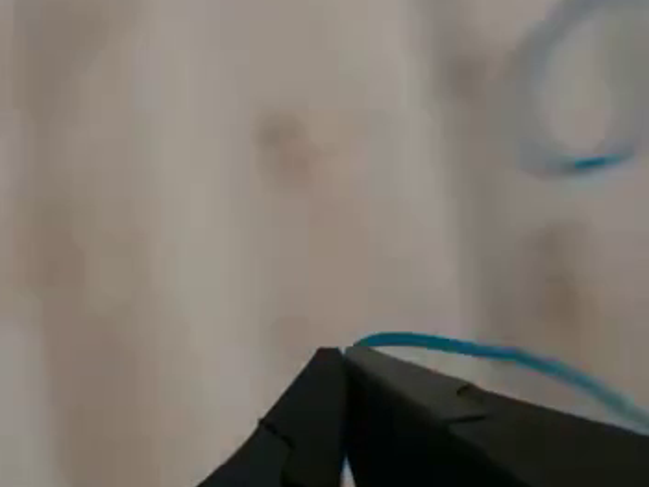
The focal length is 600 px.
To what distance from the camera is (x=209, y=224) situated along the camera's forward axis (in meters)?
0.20

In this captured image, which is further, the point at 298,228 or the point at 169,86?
the point at 169,86

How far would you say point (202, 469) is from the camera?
198mm

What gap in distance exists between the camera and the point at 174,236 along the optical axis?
20.8 cm

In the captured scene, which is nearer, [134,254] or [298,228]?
[298,228]

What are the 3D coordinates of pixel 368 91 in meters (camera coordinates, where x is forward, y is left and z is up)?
(0.187, -0.013, 0.046)

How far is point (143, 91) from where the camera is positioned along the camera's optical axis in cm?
21.6

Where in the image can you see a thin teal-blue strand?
[500, 352]

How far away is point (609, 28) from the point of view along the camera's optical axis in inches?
6.51

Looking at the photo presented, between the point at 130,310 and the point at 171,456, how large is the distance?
5.4cm

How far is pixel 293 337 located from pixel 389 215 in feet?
0.16

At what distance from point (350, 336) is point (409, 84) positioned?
3.05 inches

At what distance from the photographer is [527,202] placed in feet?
0.56

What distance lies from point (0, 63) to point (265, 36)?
4.80 inches

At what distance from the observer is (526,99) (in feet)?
0.56

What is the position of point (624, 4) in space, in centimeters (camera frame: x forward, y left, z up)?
(16.5, -7.8, 6.2)

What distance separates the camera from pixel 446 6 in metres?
0.18

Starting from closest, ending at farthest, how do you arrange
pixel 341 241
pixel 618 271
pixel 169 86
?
pixel 618 271, pixel 341 241, pixel 169 86
